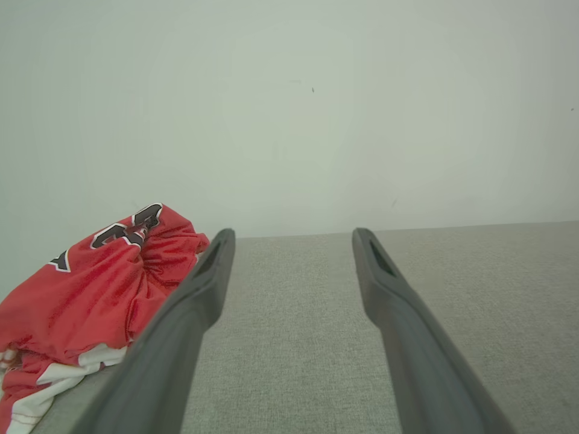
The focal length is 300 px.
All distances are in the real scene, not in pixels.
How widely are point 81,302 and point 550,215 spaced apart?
0.909 metres

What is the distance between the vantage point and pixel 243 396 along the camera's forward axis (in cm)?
23.0

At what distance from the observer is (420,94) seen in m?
0.588

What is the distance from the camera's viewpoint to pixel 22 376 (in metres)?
0.236

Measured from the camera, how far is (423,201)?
0.666m

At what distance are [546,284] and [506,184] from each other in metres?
0.412

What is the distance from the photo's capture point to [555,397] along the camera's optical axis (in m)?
0.210

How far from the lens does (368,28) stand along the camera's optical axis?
54.8cm

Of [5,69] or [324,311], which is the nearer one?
[324,311]

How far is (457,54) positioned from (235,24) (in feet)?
1.433

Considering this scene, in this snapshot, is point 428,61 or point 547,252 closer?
point 547,252

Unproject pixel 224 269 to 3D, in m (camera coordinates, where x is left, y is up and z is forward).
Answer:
(0.020, -0.016, 0.093)

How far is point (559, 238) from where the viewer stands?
438 millimetres

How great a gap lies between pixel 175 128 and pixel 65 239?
389mm

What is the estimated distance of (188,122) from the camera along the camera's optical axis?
60.3 cm

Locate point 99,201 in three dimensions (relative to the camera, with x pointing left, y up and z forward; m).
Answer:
(0.431, 0.035, 0.659)

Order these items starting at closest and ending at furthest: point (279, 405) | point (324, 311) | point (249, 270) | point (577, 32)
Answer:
point (279, 405) → point (324, 311) → point (249, 270) → point (577, 32)

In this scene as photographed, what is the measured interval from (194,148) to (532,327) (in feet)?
1.987

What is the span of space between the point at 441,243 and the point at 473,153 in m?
0.313

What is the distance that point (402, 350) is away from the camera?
0.066 metres

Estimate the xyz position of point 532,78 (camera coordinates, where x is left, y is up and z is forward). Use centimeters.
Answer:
(-49.8, 28.5, 57.8)

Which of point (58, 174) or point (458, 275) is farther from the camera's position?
point (58, 174)

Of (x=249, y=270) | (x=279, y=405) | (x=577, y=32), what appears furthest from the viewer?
(x=577, y=32)
